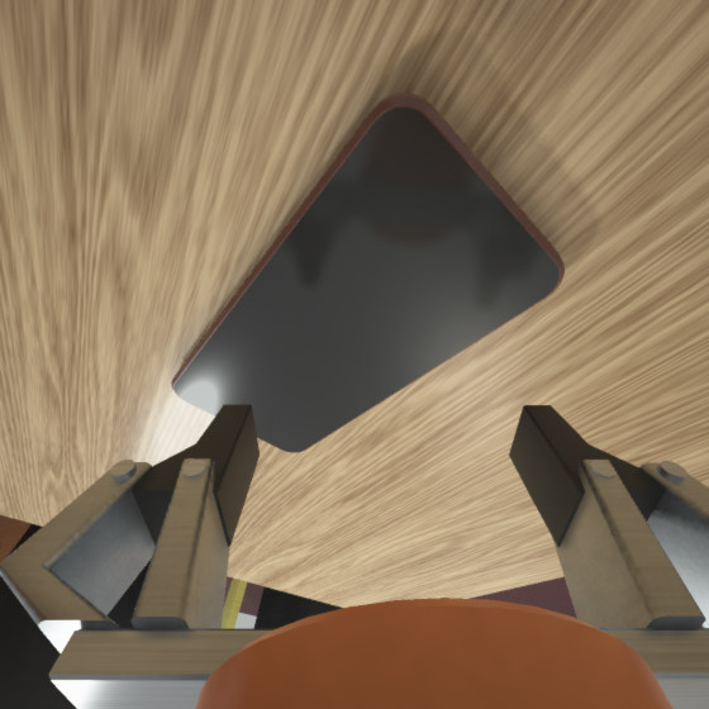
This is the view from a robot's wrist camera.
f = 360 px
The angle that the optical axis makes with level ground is 46°.
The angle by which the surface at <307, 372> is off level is 0°.
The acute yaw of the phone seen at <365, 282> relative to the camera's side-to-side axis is 50°.
